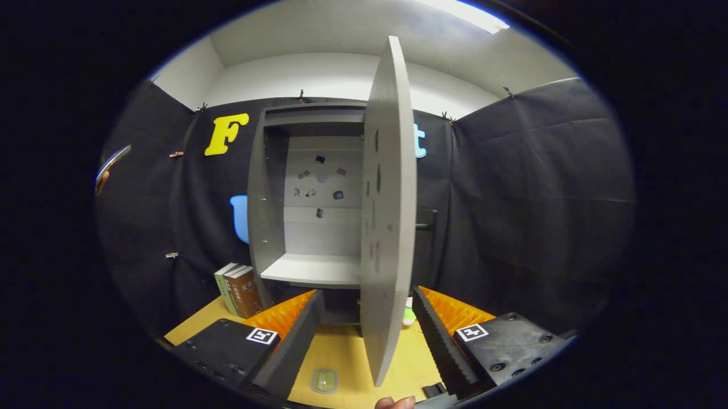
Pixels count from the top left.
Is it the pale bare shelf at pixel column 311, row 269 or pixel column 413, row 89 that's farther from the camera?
The farther one is pixel column 413, row 89.
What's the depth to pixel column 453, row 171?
It's about 1220 mm away.
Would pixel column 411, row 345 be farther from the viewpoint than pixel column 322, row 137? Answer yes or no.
no
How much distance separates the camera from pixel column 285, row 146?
Depth: 729 mm.
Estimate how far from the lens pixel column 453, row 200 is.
Close to 1217 mm.
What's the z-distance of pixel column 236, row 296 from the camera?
Pixel column 236, row 296 sits about 552 mm away.
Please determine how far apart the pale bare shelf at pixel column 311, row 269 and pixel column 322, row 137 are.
Somewhere around 654 mm.
